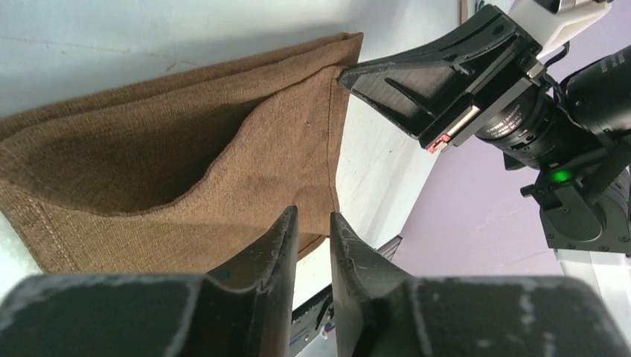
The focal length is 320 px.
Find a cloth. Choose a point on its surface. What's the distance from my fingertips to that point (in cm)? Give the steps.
Where the fingertips would meet: at (313, 218), depth ~ 14.9 cm
Cloth: at (156, 169), depth ~ 16.2 cm
Forward = object depth - fingertip depth = 16.2 - 14.9 = 1.3 cm
Right of the fingertips ~ -8.0 cm
Down from the fingertips ~ -2.3 cm
Distance = sqrt(forward**2 + right**2 + down**2) = sqrt(1.3**2 + (-8.0)**2 + (-2.3)**2) = 8.4 cm
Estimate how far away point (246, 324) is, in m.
0.051
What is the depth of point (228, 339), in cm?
4.2
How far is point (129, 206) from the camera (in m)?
0.157
